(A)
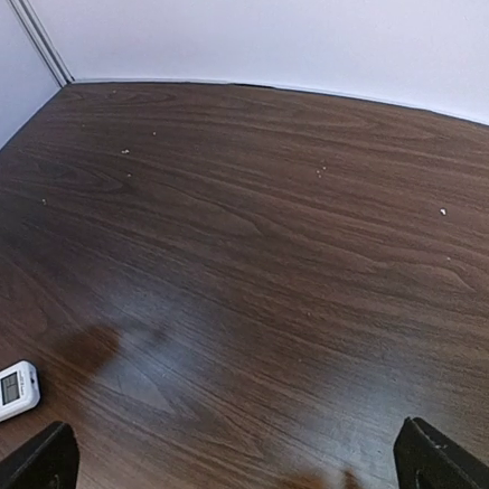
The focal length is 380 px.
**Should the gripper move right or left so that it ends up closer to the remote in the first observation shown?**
Left

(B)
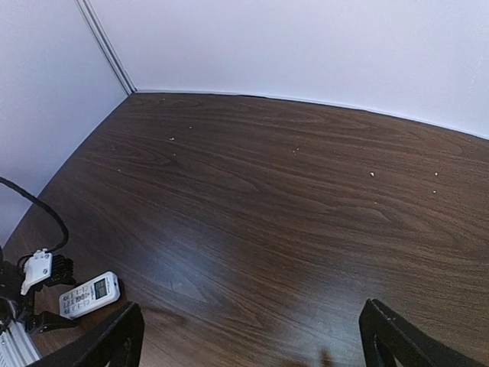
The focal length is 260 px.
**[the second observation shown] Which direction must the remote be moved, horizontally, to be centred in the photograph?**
Right

